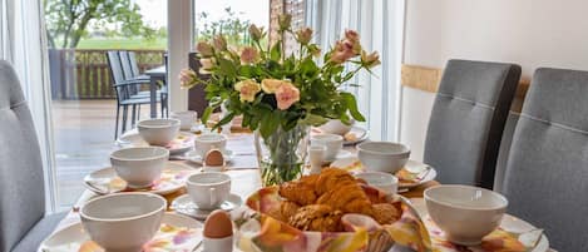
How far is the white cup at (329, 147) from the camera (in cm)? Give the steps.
Endpoints: (310, 144), (343, 144)
Physical size ≈ 10.1 cm
Size in pixels = 343 - 310 = 33 px
Focal length ≈ 500 px
Distance = focal length * physical size / size in pixels = 500 * 10.1 / 33 = 153.0 cm
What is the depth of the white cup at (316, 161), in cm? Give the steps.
Endpoints: (316, 145), (316, 173)
Physical size ≈ 7.7 cm
Size in pixels = 173 - 145 = 28 px
Distance = focal length * physical size / size in pixels = 500 * 7.7 / 28 = 137.5 cm
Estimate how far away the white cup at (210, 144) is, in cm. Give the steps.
Endpoints: (194, 146), (226, 146)
Physical size ≈ 9.7 cm
Size in pixels = 226 - 194 = 32 px
Distance = focal length * physical size / size in pixels = 500 * 9.7 / 32 = 151.6 cm
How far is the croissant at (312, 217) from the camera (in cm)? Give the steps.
Endpoints: (289, 217), (341, 218)
Physical size ≈ 7.2 cm
Size in pixels = sqrt((341 - 289)^2 + (218 - 217)^2) = 52 px
Distance = focal length * physical size / size in pixels = 500 * 7.2 / 52 = 69.2 cm
